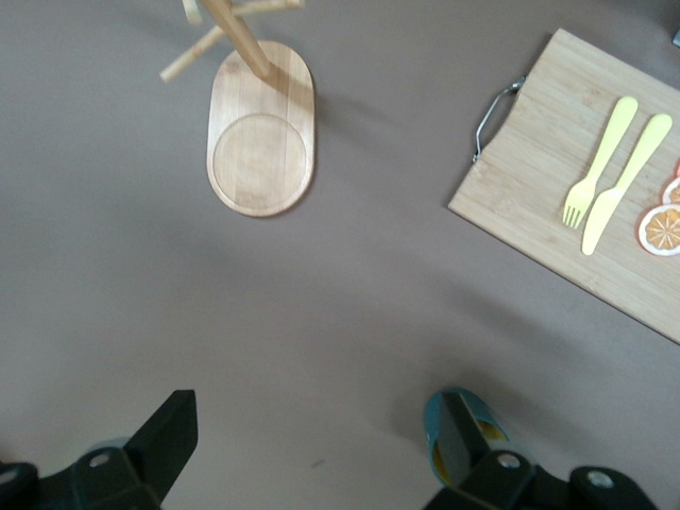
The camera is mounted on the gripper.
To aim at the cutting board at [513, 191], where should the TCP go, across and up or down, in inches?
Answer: Right by 8.2 inches, up by 4.5 inches.
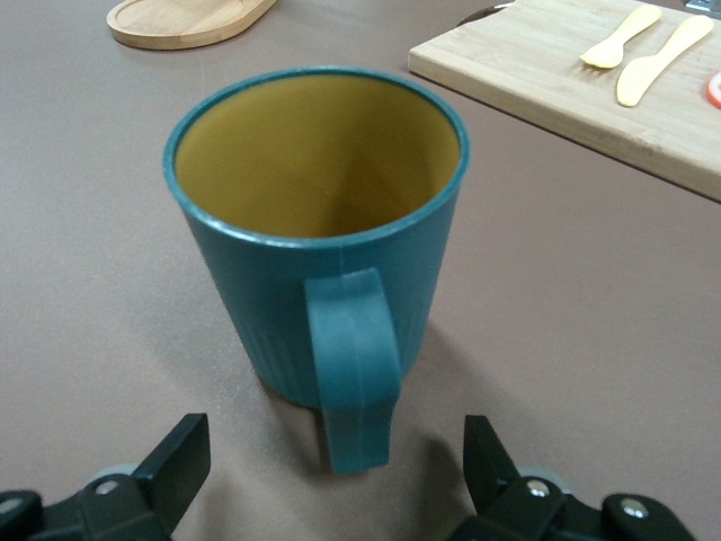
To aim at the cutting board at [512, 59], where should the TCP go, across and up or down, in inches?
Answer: Right by 4.9 inches, up by 8.4 inches.
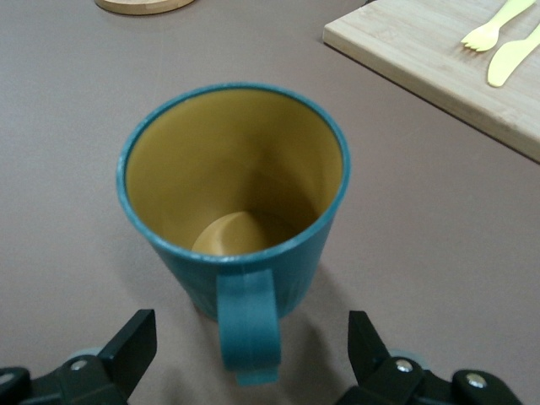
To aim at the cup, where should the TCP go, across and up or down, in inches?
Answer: Left by 0.5 inches, up by 3.1 inches.
